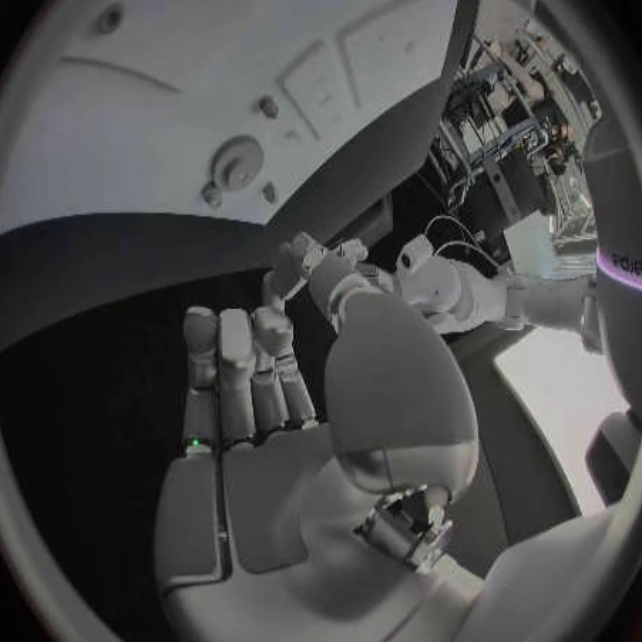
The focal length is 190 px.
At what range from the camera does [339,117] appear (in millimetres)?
191

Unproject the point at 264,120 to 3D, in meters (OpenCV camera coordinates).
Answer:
(-0.056, -0.159, 0.145)

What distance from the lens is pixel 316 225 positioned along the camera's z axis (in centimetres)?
53.9

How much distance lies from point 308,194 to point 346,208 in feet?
0.833

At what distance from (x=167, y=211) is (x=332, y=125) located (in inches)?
8.53

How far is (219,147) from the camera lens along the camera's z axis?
0.459ft

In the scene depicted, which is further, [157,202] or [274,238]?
[274,238]

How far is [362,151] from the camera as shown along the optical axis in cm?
30.8

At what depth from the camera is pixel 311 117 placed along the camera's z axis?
0.167 meters

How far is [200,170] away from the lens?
14.5cm

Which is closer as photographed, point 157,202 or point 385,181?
point 157,202

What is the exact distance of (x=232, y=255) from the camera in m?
0.361

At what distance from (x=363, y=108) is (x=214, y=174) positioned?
208mm

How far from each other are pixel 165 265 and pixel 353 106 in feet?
1.040

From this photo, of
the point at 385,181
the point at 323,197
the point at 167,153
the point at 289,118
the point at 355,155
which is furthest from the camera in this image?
the point at 385,181

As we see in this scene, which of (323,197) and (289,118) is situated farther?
(323,197)

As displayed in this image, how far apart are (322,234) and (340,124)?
446 millimetres

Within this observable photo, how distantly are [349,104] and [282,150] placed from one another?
0.097 m

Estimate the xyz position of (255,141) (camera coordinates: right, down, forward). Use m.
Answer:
(-0.068, -0.148, 0.158)

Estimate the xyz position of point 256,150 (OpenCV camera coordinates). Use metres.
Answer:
(-0.067, -0.142, 0.162)

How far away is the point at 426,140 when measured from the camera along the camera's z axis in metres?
0.386

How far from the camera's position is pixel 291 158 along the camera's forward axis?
0.732ft

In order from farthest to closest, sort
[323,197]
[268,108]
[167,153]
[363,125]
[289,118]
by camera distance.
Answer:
[323,197] > [363,125] > [289,118] > [268,108] > [167,153]
